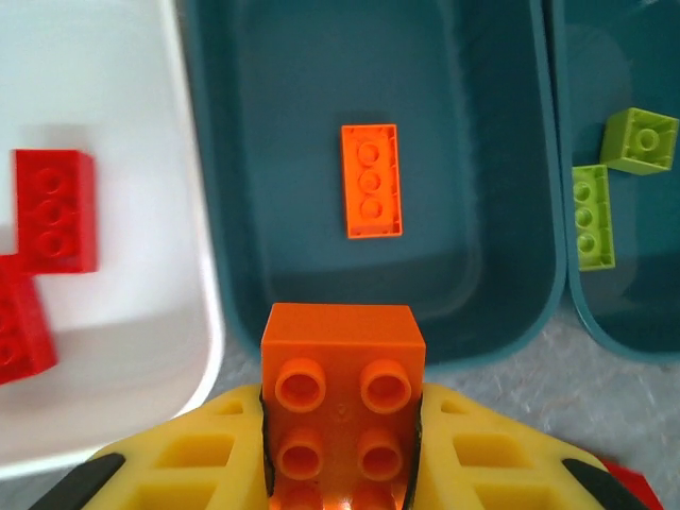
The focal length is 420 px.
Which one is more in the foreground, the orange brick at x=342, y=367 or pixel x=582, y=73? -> The orange brick at x=342, y=367.
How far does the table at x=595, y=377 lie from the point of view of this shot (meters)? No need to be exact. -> Approximately 0.28 m.
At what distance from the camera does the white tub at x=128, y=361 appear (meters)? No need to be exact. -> Approximately 0.24 m.
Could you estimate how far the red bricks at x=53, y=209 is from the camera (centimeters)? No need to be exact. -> Approximately 21 cm.
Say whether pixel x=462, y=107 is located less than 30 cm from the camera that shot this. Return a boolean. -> True
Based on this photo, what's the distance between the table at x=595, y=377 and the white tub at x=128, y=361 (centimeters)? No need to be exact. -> Approximately 29 cm.
